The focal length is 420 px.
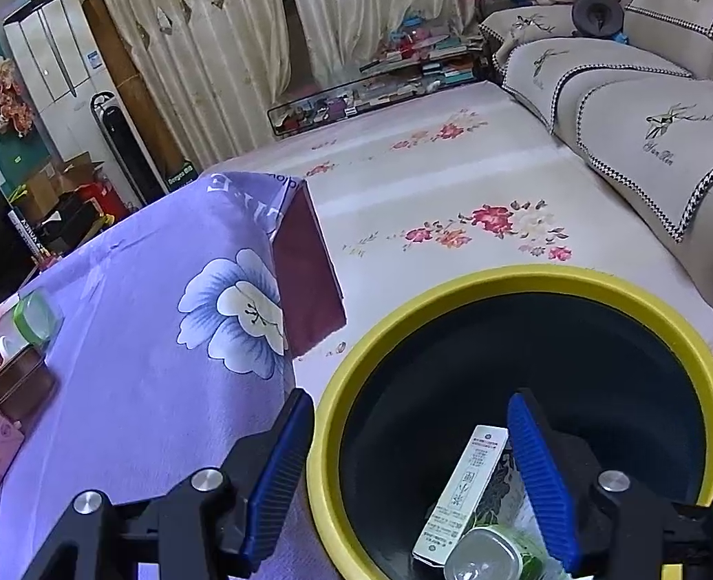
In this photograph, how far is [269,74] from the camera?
2455 mm

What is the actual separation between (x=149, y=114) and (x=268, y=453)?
9.746 feet

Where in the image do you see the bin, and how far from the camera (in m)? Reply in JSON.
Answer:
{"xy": [524, 284], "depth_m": 0.266}

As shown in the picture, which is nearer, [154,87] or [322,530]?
[322,530]

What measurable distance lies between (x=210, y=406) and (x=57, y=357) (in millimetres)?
226

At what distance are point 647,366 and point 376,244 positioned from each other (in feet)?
3.361

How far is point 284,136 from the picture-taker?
7.988ft

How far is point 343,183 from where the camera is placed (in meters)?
1.613

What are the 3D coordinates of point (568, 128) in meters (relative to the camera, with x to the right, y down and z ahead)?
(0.670, -0.530, 1.174)

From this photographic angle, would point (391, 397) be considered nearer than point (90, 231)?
Yes

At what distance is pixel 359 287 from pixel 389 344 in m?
0.821

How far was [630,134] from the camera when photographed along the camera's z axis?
0.811m

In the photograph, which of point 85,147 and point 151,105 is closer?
point 85,147

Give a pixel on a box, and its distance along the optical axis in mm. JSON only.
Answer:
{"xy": [462, 498], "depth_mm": 267}

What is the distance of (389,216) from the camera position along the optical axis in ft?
4.303

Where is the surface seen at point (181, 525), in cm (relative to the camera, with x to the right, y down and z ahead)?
(-3.4, 4.3, 6.5)

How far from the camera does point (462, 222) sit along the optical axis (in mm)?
1155

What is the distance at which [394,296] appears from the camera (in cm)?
102.3

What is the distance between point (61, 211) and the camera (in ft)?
5.932
